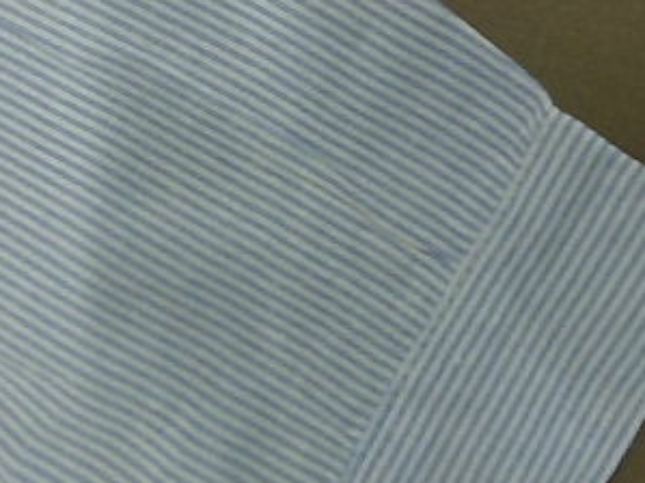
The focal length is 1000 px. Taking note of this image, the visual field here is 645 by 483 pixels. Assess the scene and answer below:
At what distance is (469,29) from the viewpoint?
189 millimetres

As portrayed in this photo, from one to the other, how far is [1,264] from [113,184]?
0.028m

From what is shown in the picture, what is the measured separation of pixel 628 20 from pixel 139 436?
0.125m

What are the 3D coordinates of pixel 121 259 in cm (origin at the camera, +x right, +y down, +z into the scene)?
(-3.9, 0.3, 20.3)

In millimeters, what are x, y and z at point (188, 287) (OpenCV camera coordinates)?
(-26, 9, 200)

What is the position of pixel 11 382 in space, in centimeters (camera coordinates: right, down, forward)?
(-6.2, 2.8, 21.0)

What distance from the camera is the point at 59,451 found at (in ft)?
0.682

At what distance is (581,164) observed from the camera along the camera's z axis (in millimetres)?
186

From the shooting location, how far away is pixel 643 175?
0.598ft

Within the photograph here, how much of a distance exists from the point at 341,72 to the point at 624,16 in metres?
0.056

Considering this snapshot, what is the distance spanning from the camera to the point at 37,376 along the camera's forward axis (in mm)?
208

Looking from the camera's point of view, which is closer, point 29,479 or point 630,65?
point 630,65

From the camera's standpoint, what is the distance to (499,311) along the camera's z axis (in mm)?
194

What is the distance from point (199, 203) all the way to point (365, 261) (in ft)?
0.115

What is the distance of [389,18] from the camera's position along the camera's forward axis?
191 mm

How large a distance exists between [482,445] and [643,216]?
0.176 feet

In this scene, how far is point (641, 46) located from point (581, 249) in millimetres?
41

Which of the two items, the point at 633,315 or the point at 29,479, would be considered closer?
the point at 633,315

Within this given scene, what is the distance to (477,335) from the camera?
19.5 cm

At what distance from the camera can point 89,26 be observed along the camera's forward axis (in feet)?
0.664
